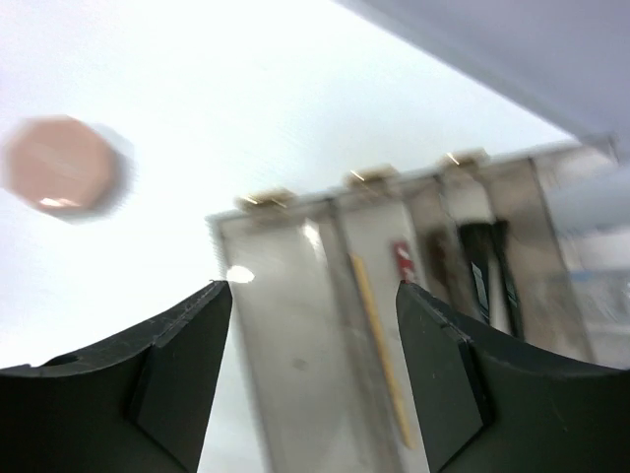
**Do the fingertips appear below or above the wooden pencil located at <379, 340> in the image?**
In the image, the fingertips are above the wooden pencil located at <379, 340>.

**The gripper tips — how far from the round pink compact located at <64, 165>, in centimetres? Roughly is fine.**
roughly 21 centimetres

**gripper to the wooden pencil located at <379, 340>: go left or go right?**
The wooden pencil located at <379, 340>? right.

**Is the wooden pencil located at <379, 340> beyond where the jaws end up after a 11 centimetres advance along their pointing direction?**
Nope

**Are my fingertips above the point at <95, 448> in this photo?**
Yep.

